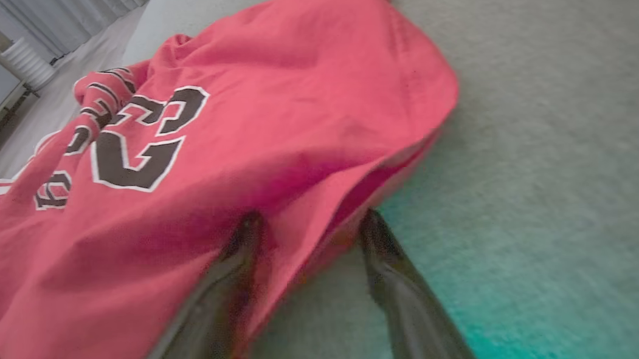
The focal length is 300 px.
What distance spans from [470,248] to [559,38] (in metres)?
0.099

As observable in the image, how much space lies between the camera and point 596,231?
0.079 meters

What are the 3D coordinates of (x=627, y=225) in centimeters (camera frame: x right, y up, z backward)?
(8.0, -1.2, -7.8)

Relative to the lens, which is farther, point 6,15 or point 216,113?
point 6,15

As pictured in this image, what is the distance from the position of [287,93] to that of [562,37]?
11.8 centimetres

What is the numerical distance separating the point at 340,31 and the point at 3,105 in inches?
114.06

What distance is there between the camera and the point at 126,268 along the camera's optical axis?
0.345 ft

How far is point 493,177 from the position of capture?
0.098 m

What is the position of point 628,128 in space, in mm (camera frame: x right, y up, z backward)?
(94, 16, -92)

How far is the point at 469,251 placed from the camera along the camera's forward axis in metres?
0.088

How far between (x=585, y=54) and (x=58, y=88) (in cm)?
303.8

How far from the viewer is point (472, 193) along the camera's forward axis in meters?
0.097

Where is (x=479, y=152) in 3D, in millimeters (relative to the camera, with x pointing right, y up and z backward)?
(54, 9, -104)

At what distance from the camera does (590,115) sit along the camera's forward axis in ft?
0.326

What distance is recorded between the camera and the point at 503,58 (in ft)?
0.416

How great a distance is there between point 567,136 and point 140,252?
15.0 cm

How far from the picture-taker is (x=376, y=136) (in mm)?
109

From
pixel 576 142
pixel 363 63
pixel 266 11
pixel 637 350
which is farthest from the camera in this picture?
pixel 266 11

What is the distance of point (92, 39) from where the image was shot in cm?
290.5

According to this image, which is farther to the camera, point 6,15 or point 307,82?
point 6,15

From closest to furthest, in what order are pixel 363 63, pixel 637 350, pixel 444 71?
pixel 637 350
pixel 444 71
pixel 363 63

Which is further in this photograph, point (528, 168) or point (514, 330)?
point (528, 168)

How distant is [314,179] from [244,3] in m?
0.423
